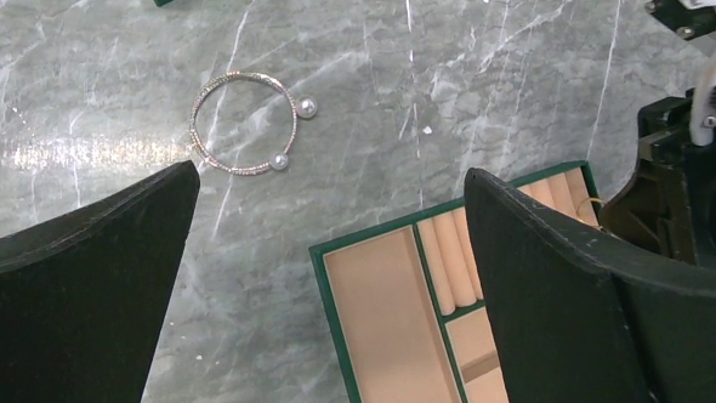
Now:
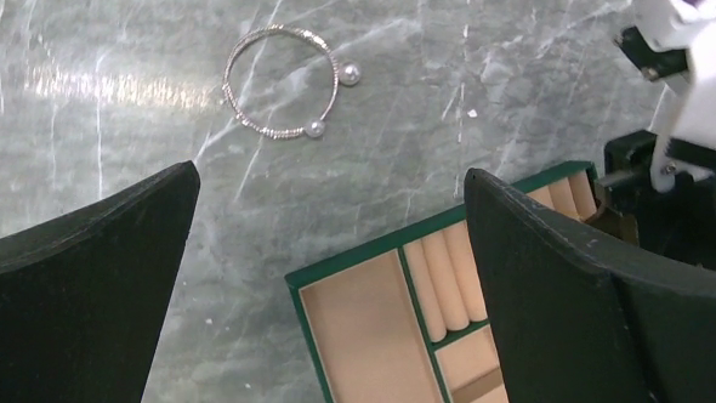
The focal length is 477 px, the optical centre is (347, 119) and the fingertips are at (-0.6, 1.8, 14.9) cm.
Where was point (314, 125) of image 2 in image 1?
[278, 159]
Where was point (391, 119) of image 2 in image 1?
[351, 145]
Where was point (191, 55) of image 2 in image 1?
[157, 108]
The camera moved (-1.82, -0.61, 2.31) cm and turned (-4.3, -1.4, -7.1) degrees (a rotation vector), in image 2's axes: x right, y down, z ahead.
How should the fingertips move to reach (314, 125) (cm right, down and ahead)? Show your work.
In image 1: (278, 159)
Lens distortion: small
Corrected for the turn = (278, 159) rotated by (4.3, 1.4, 7.1) degrees = (288, 115)
Disparity in x = 288 − 314 = -26 px
Pixels from centre = 288 − 347 = -59 px
Depth = (focal length × move right − pixels from centre × move ahead) / disparity = (477 × (-1.82) − (-59) × 2.31) / (-26) = (-868.14 − (-136.29)) / (-26) = -731.85 / (-26) = 28.1 cm
Right of the camera = (x − centre x) × depth / focal length = (314 − 347) × 28.1 / 477 = -1.9 cm
Down from the camera = (y − centre y) × depth / focal length = (125 − 119) × 28.1 / 477 = 0.4 cm
From the fingertips = (right, down, depth) − fingertips = (-1.9, 0.4, 28.1) − (-0.6, 1.8, 14.9) = (-1.3, -1.4, 13.2) cm
Is that point where the fingertips would close? no
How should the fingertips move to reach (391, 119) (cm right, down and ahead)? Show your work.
In image 1: (351, 145)
Lens distortion: small
Corrected for the turn = (351, 145) rotated by (4.3, 1.4, 7.1) degrees = (362, 110)
Disparity in x = 362 − 391 = -29 px
Pixels from centre = 362 − 347 = 15 px
Depth = (focal length × move right − pixels from centre × move ahead) / disparity = (477 × (-1.82) − 15 × 2.31) / (-29) = (-868.14 − 34.65) / (-29) = -902.79 / (-29) = 31.1 cm
Right of the camera = (x − centre x) × depth / focal length = (391 − 347) × 31.1 / 477 = 2.9 cm
Down from the camera = (y − centre y) × depth / focal length = (119 − 119) × 31.1 / 477 = 0.0 cm
From the fingertips = (right, down, depth) − fingertips = (2.9, 0.0, 31.1) − (-0.6, 1.8, 14.9) = (3.5, -1.8, 16.2) cm
Is that point where the fingertips would close? no
